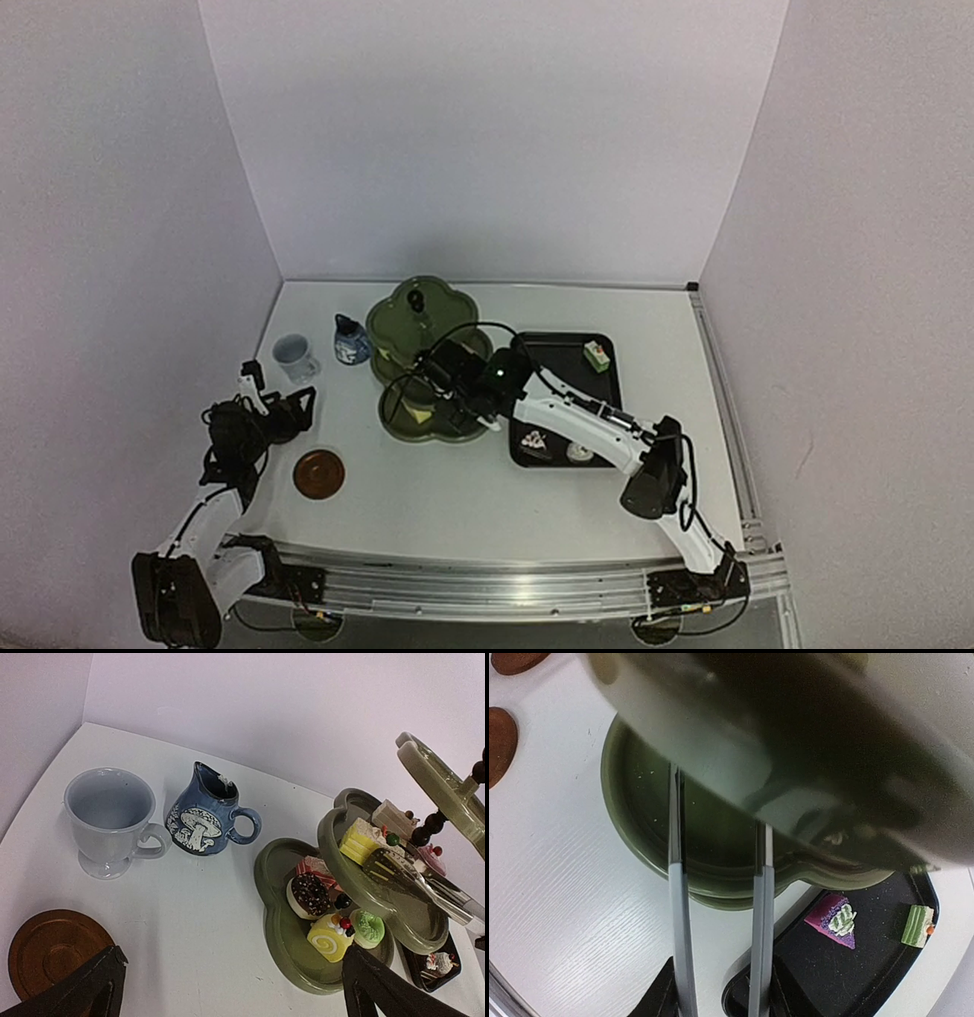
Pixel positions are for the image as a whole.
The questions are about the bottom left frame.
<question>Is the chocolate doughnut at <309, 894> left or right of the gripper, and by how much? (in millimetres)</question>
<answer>100 right</answer>
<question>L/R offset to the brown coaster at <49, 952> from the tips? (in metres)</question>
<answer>0.168 left</answer>
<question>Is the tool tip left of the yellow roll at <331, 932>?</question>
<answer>yes</answer>
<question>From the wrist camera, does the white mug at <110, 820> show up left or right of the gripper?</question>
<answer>left</answer>
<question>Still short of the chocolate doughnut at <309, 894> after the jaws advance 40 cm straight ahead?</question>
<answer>no</answer>
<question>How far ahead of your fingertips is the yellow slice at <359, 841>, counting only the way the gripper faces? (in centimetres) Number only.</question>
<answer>14.1</answer>
